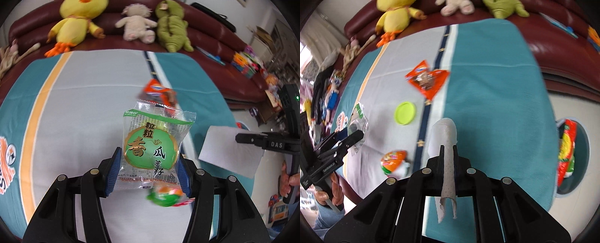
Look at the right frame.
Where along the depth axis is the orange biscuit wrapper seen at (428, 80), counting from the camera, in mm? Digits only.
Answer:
223
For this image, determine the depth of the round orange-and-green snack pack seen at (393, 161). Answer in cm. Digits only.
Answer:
19.0
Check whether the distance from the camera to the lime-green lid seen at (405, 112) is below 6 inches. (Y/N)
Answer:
N.
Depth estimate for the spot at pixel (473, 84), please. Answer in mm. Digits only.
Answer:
230
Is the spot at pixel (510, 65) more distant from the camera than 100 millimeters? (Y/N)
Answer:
Y.
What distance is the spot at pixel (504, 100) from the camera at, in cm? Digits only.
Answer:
20.0
